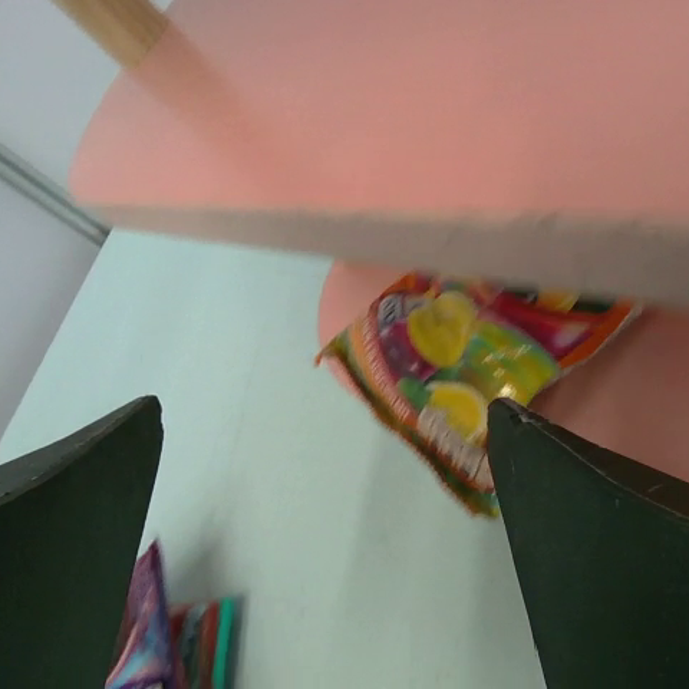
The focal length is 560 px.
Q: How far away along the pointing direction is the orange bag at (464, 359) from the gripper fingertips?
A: 0.050 metres
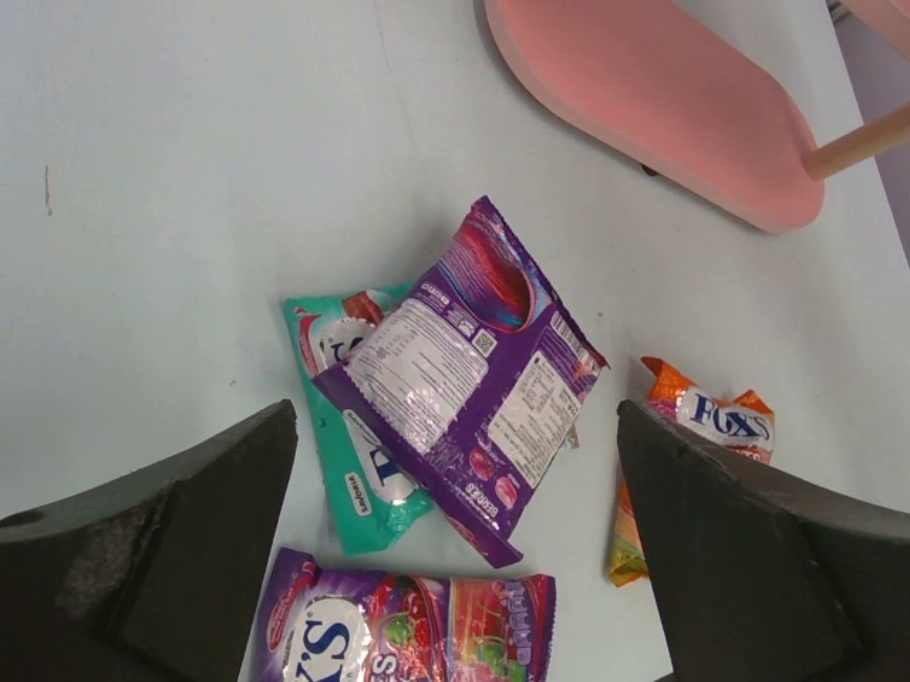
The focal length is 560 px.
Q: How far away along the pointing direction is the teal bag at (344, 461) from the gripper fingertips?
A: 0.050 metres
